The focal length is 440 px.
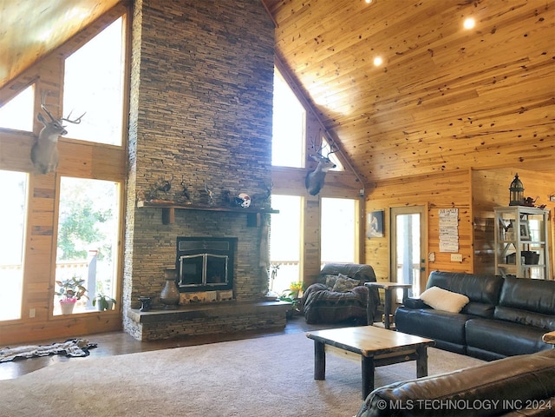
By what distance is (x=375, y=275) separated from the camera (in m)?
7.76

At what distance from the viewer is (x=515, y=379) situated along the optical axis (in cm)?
148

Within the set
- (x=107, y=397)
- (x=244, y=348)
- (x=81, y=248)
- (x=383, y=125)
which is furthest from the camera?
(x=383, y=125)

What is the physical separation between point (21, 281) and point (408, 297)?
5.07 m

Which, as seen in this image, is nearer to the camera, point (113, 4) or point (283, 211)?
point (113, 4)

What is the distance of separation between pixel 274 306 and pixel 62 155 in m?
3.65

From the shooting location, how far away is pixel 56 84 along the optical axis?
6.04 m

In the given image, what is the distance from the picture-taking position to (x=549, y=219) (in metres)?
8.04

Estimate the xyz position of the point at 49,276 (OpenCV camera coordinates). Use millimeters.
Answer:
(-3040, 909, 5855)

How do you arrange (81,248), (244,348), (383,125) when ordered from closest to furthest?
(244,348), (81,248), (383,125)

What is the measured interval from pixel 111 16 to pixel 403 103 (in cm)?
456

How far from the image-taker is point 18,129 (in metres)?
5.72

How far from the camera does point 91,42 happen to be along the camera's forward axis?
20.8 ft

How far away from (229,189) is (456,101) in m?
3.51

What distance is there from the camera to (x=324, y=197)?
27.9 feet

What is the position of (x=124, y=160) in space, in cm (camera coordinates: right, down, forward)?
(-225, -71, 645)

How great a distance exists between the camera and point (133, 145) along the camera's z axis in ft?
20.2

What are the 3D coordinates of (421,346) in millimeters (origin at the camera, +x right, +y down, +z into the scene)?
(1240, 1187, 3787)

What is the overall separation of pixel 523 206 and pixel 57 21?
22.4 feet

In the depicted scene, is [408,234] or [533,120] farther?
[408,234]

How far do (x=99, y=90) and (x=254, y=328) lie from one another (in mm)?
4149

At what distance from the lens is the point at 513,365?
1.55 metres
